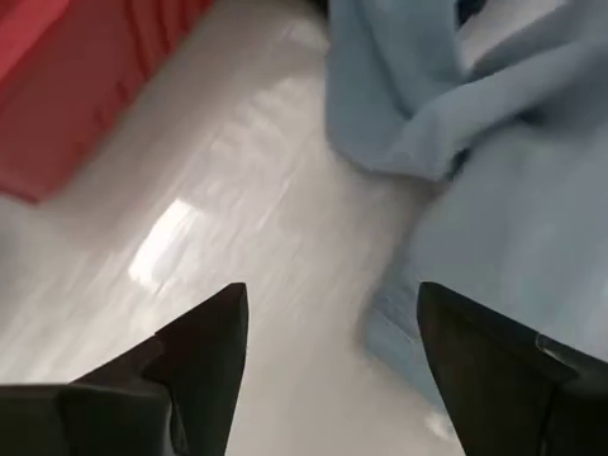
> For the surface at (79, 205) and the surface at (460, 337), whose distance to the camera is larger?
It's the surface at (79, 205).
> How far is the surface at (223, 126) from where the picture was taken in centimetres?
The surface at (223, 126) sits about 43.3 cm away.
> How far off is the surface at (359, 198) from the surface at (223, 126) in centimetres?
~16.6 cm
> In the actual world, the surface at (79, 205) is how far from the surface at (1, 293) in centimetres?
~10.1 cm
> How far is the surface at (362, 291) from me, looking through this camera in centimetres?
Depth: 43.6 cm.
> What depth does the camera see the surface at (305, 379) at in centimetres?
The camera is 40.1 cm from the surface at (305, 379).
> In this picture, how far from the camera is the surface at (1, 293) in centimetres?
Estimated at 35.5 cm.
